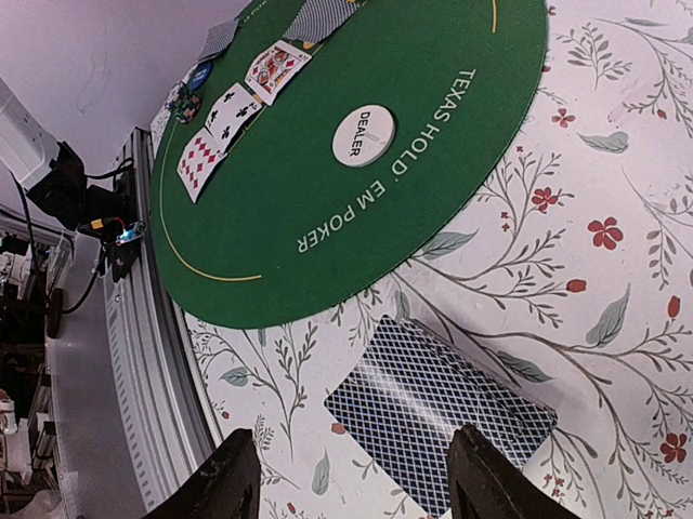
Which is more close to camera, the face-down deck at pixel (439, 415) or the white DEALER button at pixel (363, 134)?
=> The face-down deck sits closer.
